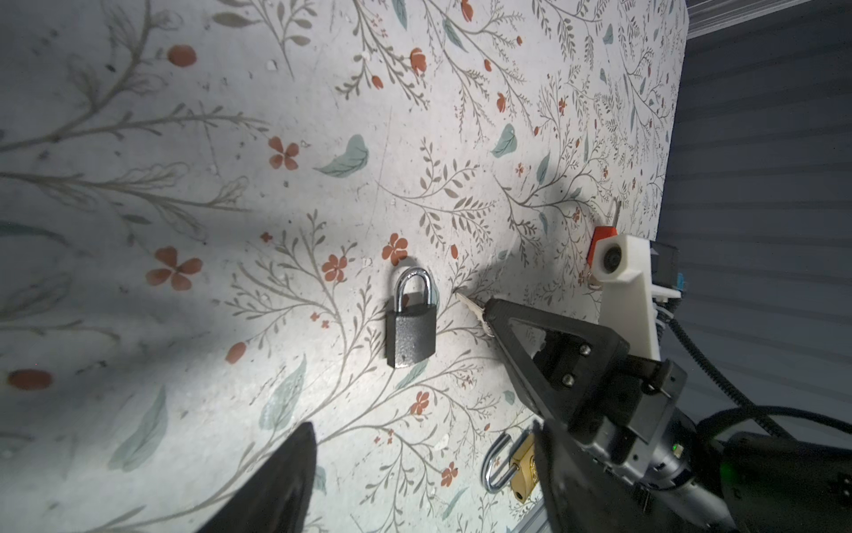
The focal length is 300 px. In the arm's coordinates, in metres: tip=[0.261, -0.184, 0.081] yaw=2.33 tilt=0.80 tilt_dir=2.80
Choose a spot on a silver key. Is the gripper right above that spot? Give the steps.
Silver key: at (470, 304)
Spot straight below the gripper: (325, 365)
Gap right in the picture ~ 0.106 m
Gap up in the picture ~ 0.010 m
Picture right, in the arm's axes = (cos(yaw), sin(yaw)) = (cos(2.33), sin(2.33)) = (-0.688, 0.725)
Picture up, in the arm's axes = (-sin(yaw), cos(yaw)) = (-0.725, -0.688)
Move = gap right * picture right + gap up * picture up = 0.106 * (-0.688, 0.725) + 0.010 * (-0.725, -0.688) = (-0.080, 0.070) m
Goal = tip + move = (0.261, -0.184) + (-0.080, 0.070) = (0.181, -0.114) m
Distance to move = sqrt((-0.080)**2 + 0.070**2) = 0.106 m
Lined up (within 0.02 m)? 0.106 >= 0.02, so no
